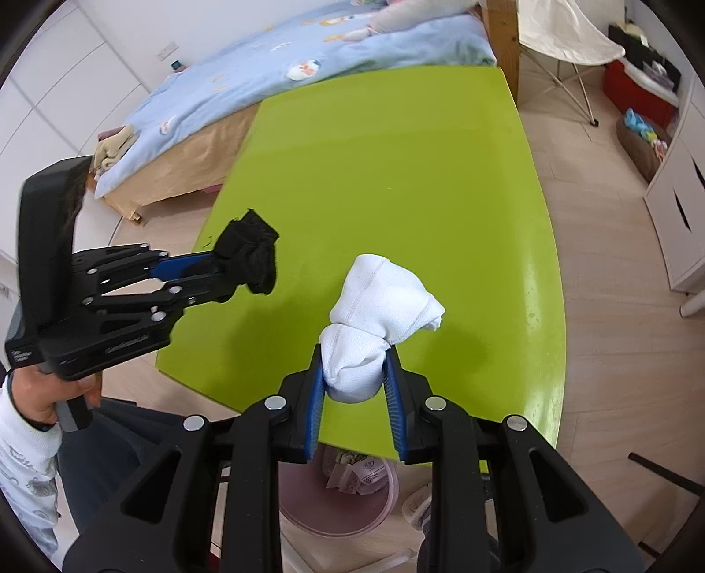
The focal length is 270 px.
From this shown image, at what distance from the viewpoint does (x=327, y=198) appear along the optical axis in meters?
0.29

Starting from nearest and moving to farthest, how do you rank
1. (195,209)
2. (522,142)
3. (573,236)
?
(522,142) < (573,236) < (195,209)

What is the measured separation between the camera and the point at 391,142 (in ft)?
1.00

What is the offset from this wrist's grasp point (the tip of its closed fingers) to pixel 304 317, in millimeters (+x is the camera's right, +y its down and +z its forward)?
(-44, -7, 115)

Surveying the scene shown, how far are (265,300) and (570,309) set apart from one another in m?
0.65

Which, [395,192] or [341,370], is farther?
[395,192]

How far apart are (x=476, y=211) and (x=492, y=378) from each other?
0.507 ft

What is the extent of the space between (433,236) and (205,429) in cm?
22.9

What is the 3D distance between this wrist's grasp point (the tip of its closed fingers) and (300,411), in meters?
0.05

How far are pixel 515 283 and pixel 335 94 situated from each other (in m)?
0.43

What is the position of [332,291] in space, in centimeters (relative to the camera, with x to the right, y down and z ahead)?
(-1.8, 0.5, 24.5)

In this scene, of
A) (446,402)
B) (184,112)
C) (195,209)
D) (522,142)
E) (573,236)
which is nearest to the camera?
(446,402)

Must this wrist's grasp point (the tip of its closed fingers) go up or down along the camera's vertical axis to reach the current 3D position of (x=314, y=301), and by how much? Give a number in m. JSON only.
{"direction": "up", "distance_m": 0.022}

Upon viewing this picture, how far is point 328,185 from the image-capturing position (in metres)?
0.30

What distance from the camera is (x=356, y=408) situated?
0.20m

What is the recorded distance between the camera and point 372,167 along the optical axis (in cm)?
29.5

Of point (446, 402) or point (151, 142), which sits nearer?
point (446, 402)

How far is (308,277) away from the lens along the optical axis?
0.26 m

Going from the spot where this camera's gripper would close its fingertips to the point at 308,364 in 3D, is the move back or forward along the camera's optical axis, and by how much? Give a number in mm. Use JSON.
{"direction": "forward", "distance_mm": 95}

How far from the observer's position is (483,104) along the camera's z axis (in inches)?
11.56

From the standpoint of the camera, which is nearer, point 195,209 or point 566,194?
point 566,194

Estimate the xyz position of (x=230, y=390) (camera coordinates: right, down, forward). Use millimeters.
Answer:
(-122, 104, 237)

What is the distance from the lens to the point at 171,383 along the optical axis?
30.00 inches

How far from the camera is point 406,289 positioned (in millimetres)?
114

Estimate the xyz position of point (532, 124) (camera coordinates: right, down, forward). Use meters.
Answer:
(0.681, -0.607, 0.717)

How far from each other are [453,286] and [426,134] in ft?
0.68

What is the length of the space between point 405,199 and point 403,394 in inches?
8.71
